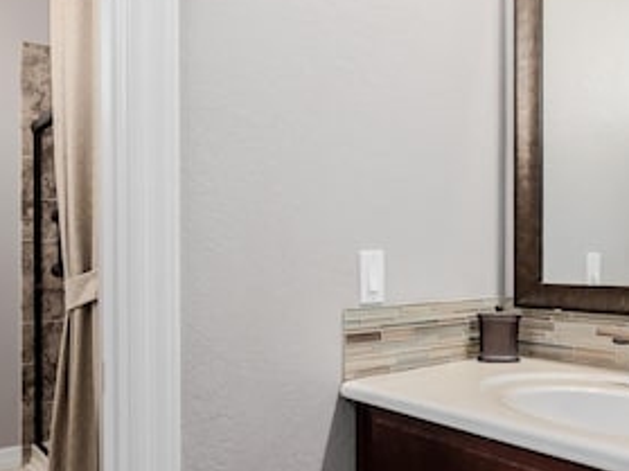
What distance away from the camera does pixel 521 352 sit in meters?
1.63

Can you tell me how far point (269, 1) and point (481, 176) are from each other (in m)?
0.71

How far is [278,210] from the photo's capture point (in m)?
1.24

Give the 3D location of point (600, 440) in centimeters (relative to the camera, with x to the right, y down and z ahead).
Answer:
(41, 29, 89)

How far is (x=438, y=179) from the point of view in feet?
4.98

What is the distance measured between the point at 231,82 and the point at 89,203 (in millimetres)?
1042

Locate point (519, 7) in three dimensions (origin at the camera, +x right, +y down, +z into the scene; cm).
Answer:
(52, -57, 163)

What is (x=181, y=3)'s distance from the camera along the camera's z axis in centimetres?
114

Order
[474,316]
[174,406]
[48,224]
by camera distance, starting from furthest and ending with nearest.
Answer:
[48,224], [474,316], [174,406]

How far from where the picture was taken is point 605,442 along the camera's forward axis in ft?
2.89

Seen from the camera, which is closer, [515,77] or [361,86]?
[361,86]

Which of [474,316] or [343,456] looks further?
[474,316]

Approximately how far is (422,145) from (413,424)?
652 mm

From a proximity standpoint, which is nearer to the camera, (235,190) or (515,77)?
(235,190)

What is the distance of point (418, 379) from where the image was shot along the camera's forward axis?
1339 millimetres

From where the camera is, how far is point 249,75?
1213mm

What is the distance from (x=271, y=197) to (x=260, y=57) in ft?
0.89

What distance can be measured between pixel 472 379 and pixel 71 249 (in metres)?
1.38

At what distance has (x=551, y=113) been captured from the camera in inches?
62.5

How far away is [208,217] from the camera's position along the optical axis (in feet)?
3.78

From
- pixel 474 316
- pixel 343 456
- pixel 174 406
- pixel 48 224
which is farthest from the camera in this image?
pixel 48 224

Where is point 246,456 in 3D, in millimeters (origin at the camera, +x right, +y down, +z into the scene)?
(-131, 427, 1185)

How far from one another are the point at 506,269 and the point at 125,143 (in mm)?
1048
